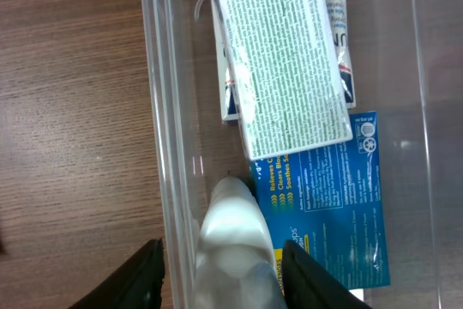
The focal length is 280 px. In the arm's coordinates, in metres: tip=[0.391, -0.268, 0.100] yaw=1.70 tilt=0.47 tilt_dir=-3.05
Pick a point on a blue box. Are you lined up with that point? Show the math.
Blue box: pixel (315, 184)
Where the gripper would land: (222, 253)
Error right in the picture ≈ 0.057 m
Error up in the picture ≈ 0.018 m
Picture right, in the arm's axes = (cos(yaw), sin(yaw)) = (cos(1.70), sin(1.70)) = (-0.129, 0.992)
Picture up, in the arm's axes = (-sin(yaw), cos(yaw)) = (-0.992, -0.129)
Move = error right × picture right + error up × picture up = 0.057 × (-0.129, 0.992) + 0.018 × (-0.992, -0.129) = (-0.025, 0.054) m
Goal = tip + move = (0.391, -0.268) + (-0.025, 0.054) = (0.366, -0.214) m
Distance to move = √((-0.025)² + 0.054²) = 0.060 m
Lined up (within 0.02 m)? 0.060 ≥ 0.02, so no
